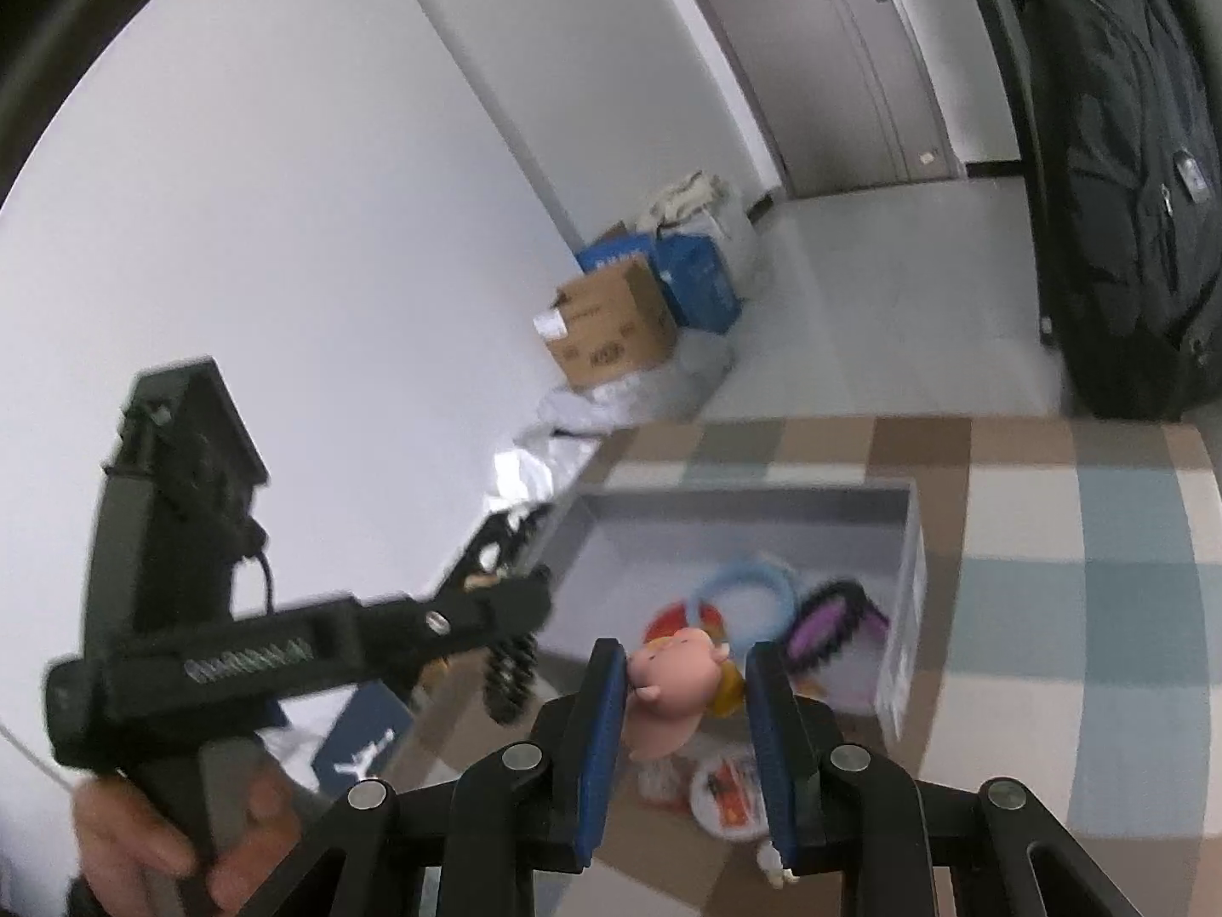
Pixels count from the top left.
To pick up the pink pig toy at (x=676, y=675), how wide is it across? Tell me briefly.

1.9 cm

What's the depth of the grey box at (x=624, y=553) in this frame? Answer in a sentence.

That's 31.2 cm.

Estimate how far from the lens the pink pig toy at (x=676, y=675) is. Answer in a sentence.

It's about 11.0 cm away.

